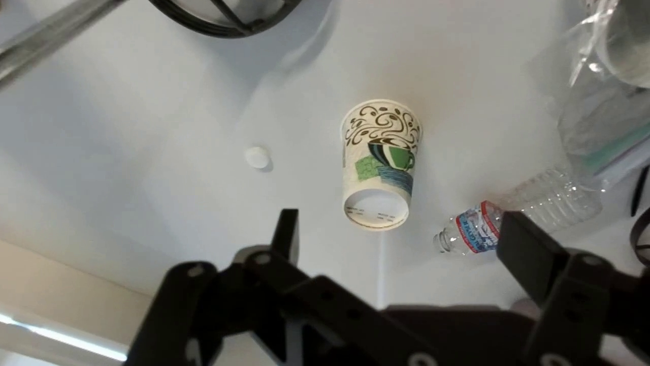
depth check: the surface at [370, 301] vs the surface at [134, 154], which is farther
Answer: surface at [370, 301]
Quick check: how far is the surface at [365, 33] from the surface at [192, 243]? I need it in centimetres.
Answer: 45.7
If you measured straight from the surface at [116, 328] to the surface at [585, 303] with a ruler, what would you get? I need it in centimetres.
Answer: 83.7
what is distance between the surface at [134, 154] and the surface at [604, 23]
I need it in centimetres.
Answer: 49.9
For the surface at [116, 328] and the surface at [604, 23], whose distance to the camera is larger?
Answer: surface at [116, 328]
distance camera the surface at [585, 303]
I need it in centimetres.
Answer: 8.9
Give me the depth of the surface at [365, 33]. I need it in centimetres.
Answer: 33.9
